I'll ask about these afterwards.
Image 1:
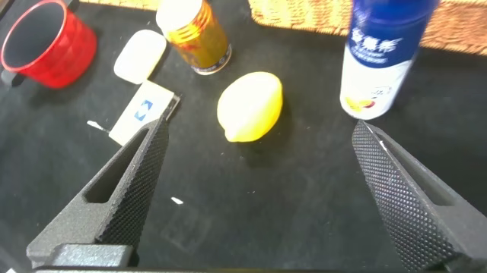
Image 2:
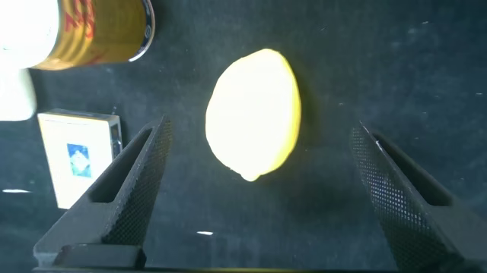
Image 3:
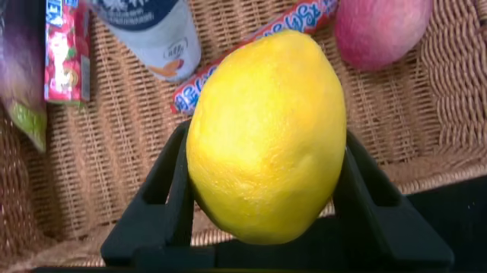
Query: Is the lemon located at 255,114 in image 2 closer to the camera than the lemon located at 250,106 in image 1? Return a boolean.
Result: True
